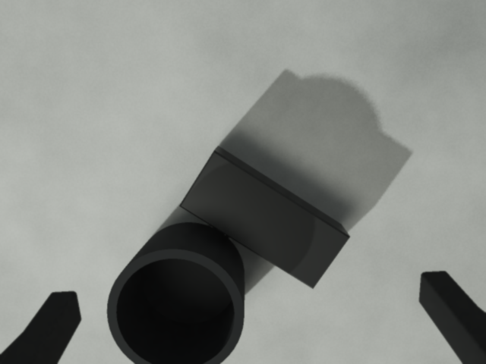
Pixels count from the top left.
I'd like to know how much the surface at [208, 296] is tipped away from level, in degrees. 0°
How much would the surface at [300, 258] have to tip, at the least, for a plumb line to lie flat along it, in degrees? 90°
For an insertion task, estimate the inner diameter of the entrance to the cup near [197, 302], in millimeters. 48 mm
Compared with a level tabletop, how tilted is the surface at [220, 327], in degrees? 89°
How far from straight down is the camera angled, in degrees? 10°
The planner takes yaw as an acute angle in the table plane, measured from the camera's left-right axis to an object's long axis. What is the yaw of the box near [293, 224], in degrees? 33°
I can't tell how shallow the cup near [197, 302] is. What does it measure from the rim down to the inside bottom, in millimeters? 38 mm
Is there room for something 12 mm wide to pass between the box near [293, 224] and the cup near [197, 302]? No
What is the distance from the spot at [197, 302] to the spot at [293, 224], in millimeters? 66 mm
